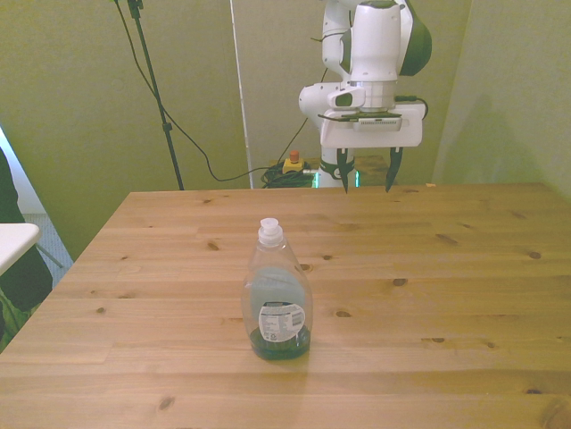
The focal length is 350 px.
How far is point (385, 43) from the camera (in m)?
0.59
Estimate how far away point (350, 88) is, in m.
0.66
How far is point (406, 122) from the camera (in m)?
0.67
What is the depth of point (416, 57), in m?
0.68
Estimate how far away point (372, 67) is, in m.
0.61
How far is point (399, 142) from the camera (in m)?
0.68
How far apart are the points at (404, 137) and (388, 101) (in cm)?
8.3
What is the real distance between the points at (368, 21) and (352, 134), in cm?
19.3
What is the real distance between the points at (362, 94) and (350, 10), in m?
0.33
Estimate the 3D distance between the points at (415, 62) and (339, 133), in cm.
20.4
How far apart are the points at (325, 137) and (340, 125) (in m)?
0.04
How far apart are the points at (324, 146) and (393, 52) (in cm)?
20.2
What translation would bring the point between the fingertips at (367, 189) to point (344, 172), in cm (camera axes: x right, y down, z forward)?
-5.2, -3.5, -2.5
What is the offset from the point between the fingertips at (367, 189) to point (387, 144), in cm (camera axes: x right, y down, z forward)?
2.7, -8.5, -5.9
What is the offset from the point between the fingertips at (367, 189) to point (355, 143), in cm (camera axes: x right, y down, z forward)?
-3.6, -8.7, -5.7
